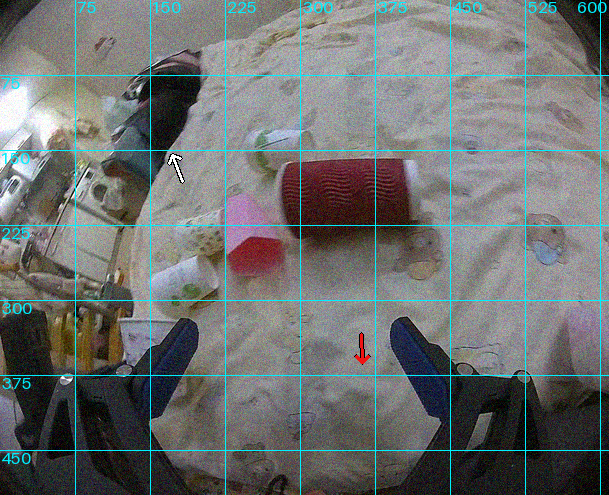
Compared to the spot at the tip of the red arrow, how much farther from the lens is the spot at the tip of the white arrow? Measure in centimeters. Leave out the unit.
36.2

